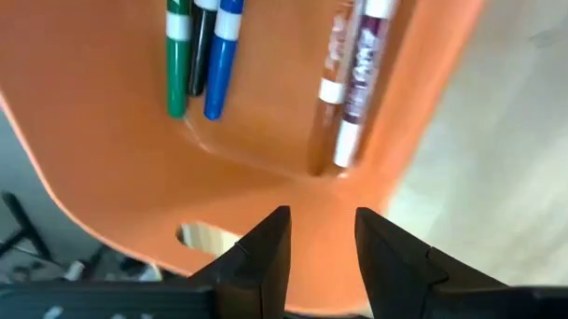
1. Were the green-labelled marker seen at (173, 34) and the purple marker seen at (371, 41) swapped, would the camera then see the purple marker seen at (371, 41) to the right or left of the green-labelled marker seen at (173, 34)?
Left.
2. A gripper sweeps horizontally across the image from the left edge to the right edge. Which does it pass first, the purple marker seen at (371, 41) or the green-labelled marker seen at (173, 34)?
The green-labelled marker.
